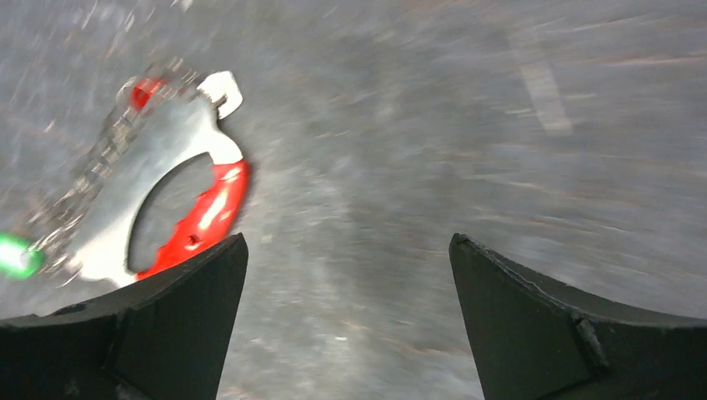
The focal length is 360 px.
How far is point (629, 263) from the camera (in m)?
0.205
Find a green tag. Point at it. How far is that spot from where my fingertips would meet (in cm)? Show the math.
Where the fingertips would meet: at (347, 241), depth: about 15.0 cm
Green tag: at (21, 260), depth: about 25.0 cm
Ahead = object depth - fingertip depth = 25.0 - 15.0 = 10.0 cm
Right of the fingertips: about -22.9 cm
Down from the fingertips: about 2.5 cm
Distance = sqrt(ahead^2 + right^2 + down^2) = sqrt(10.0^2 + (-22.9)^2 + 2.5^2) = 25.1 cm
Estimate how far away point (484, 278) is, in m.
0.113
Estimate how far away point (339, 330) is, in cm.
22.8
